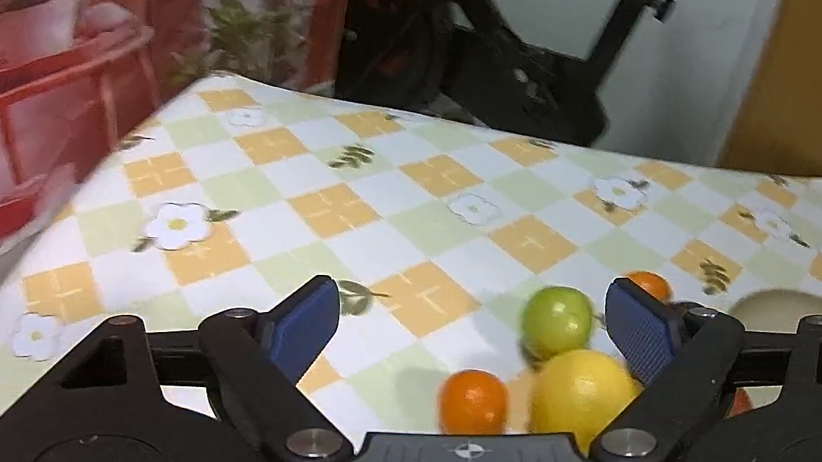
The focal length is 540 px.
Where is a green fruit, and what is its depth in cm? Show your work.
Pixel: (558, 313)
Edge pixels: (521, 323), (592, 323)
Size in the image = 592 - 521 = 71 px
Physical size ≈ 4.3 cm
Depth = focal length * physical size / size in the image = 540 * 4.3 / 71 = 32.7 cm
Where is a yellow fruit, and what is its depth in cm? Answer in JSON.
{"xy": [582, 390], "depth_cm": 24.5}
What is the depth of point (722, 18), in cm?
120.1
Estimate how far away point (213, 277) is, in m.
0.323
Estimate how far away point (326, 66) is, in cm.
123.7
